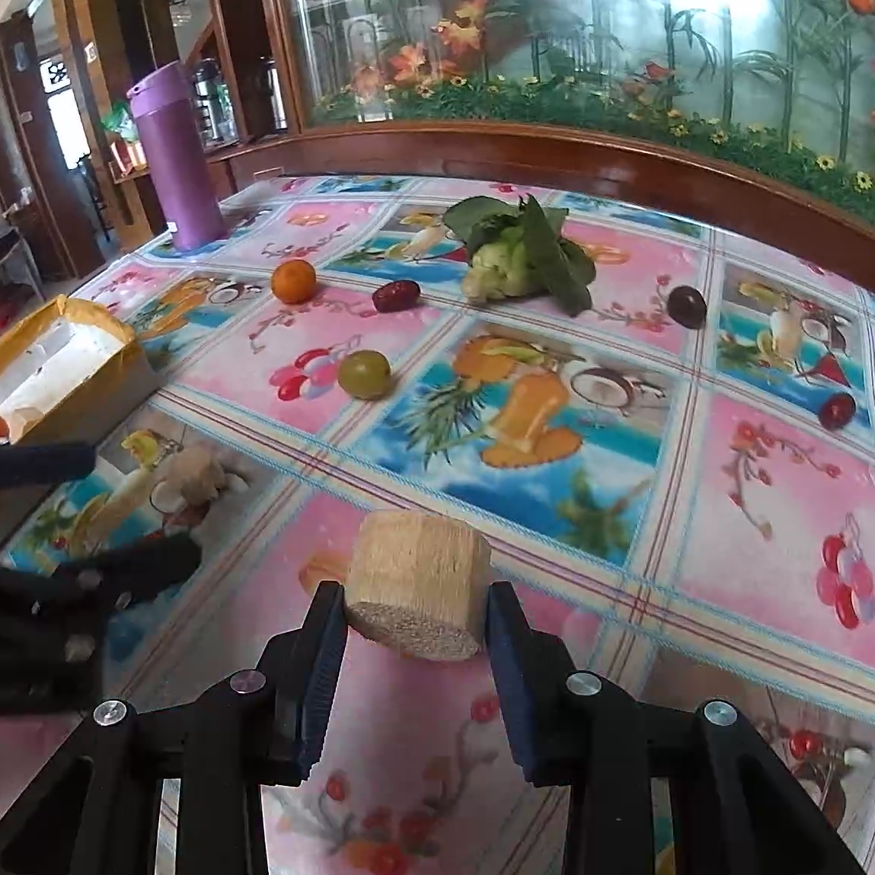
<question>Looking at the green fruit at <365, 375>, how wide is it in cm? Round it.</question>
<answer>The span of the green fruit at <365, 375> from edge to edge is 3 cm.</answer>
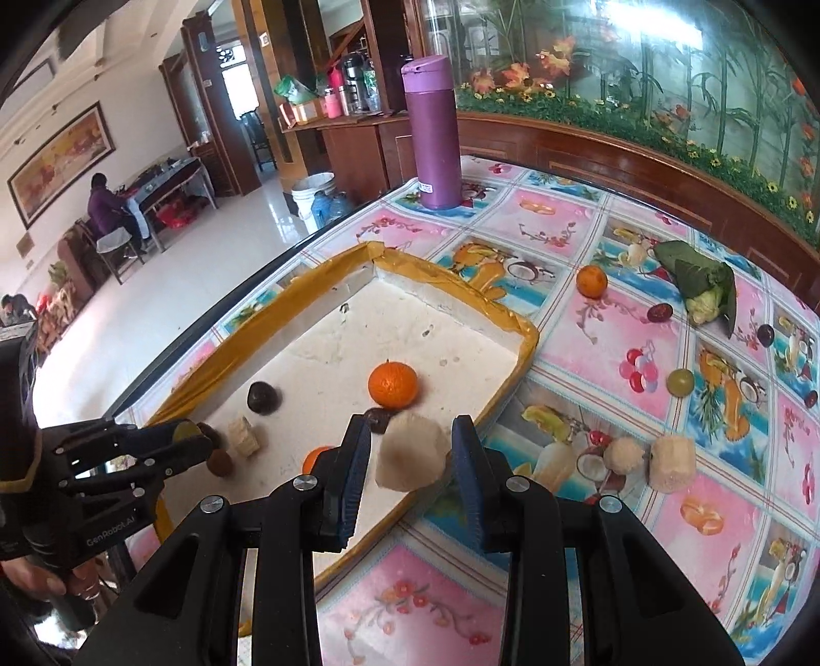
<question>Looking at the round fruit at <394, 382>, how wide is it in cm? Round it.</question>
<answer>The span of the round fruit at <394, 382> from edge to edge is 3 cm.</answer>
